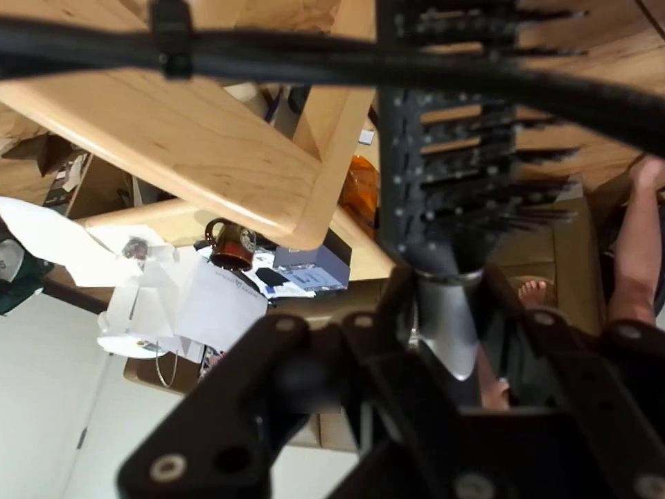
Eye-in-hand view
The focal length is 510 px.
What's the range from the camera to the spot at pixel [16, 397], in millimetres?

The camera is 3449 mm from the spot at pixel [16, 397].

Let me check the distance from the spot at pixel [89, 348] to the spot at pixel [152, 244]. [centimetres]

~270.2 cm

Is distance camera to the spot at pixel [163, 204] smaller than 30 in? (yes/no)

No.

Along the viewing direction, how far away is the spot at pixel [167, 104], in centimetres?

Looks like 26.5 cm.

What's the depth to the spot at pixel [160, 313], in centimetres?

160.1 cm from the camera.

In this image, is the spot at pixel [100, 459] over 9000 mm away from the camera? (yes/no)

No.

